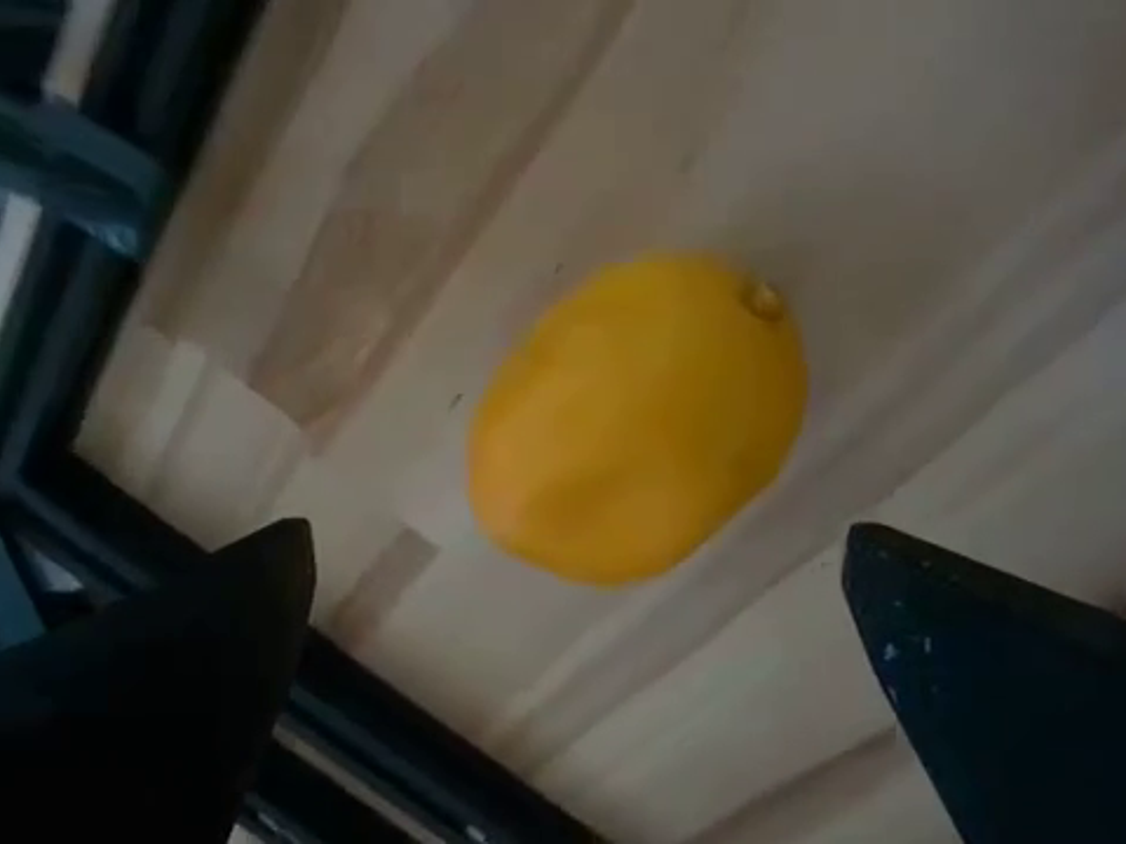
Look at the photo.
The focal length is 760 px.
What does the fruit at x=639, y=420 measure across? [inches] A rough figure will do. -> about 2 inches
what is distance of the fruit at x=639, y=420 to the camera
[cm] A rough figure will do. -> about 13 centimeters
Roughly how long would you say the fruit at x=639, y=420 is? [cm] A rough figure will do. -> about 7 centimeters
